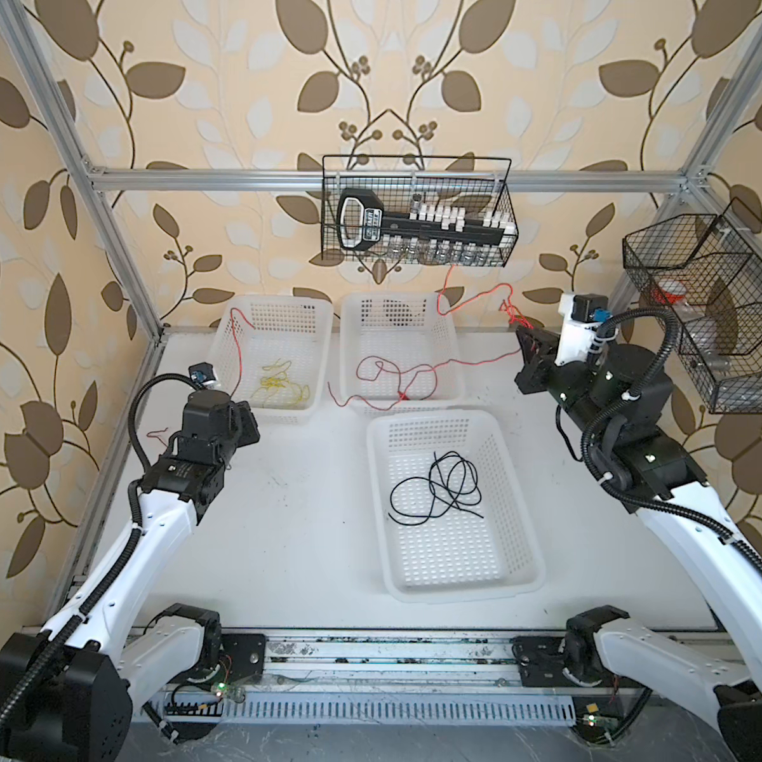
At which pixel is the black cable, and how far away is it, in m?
(450, 484), 0.930 m
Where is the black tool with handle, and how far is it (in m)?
(363, 223), 0.853 m
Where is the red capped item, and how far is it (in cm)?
(669, 292), 81.6 cm
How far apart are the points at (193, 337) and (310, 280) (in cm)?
35.1
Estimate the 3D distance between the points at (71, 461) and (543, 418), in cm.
99.3
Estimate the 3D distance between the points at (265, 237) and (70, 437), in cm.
57.5
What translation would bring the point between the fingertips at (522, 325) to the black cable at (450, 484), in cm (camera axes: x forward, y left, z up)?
24.5, 5.3, -28.8
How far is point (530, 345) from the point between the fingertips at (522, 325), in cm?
3.5
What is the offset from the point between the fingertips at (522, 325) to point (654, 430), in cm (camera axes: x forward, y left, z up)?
-15.1, -9.4, -13.7
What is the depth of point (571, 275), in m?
1.12
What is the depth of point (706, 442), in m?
0.91
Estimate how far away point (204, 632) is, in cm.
64.6
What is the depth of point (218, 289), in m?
1.17
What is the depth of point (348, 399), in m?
0.91
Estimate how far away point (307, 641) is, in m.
0.78
